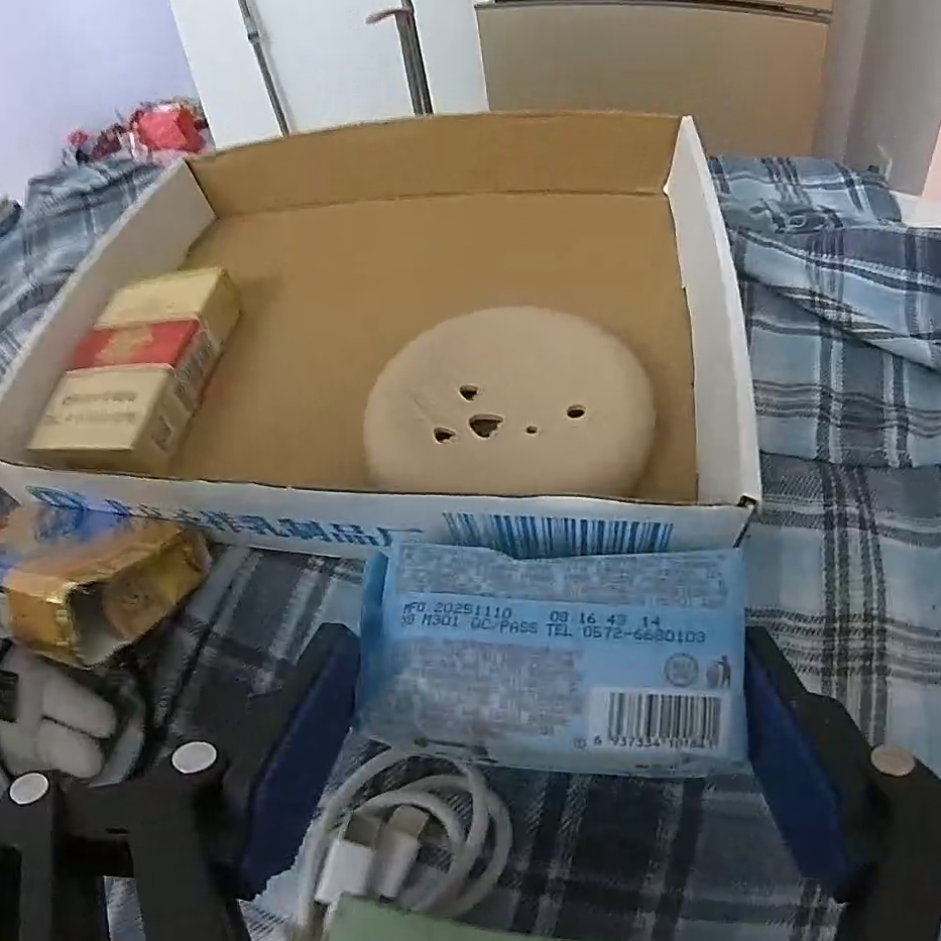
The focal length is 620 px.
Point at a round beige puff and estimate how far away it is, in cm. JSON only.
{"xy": [501, 401], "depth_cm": 16.6}
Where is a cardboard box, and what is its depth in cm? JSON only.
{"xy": [350, 237], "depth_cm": 24.3}
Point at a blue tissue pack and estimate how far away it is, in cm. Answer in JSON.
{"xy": [602, 661], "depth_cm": 10.0}
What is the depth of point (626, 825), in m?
0.116
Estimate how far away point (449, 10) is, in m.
1.077
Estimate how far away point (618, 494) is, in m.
0.153
